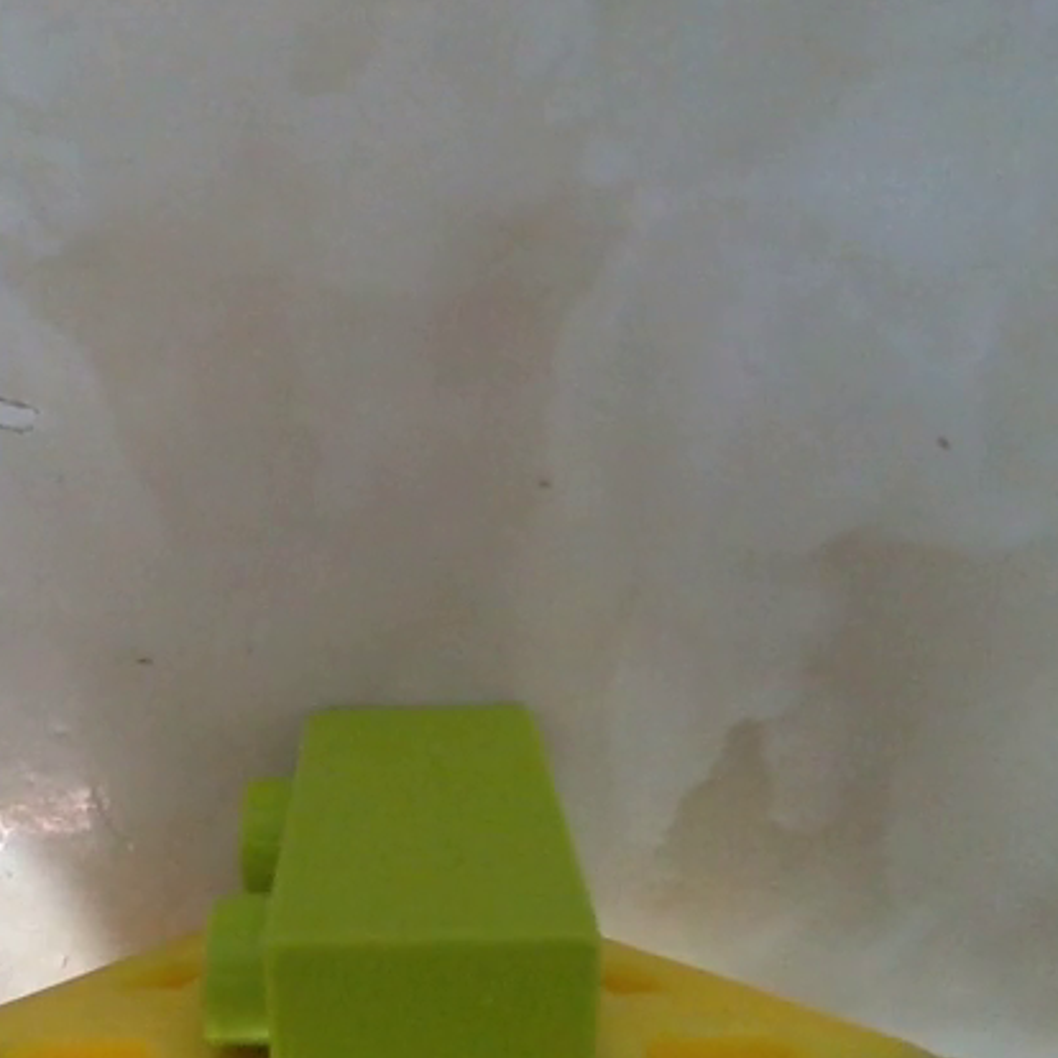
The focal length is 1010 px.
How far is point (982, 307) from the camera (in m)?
0.075
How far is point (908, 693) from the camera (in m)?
0.084
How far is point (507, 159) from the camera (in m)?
0.072
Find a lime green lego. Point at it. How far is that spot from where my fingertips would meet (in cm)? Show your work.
Where the fingertips would meet: at (398, 978), depth ~ 9.3 cm
Lime green lego: at (428, 926), depth ~ 5.8 cm
Forward = object depth - fingertip depth = 5.8 - 9.3 = -3.5 cm
Right of the fingertips ~ 0.1 cm
Down from the fingertips ~ -1.6 cm
Straight-line distance = sqrt(forward**2 + right**2 + down**2) = sqrt((-3.5)**2 + 0.1**2 + (-1.6)**2) = 3.8 cm
